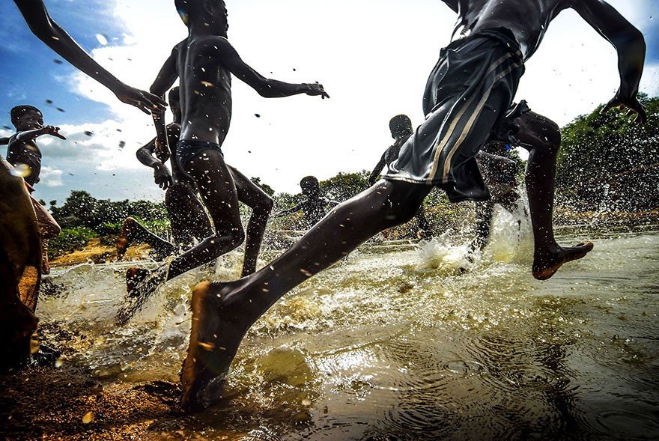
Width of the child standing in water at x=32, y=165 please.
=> 0.4 m.
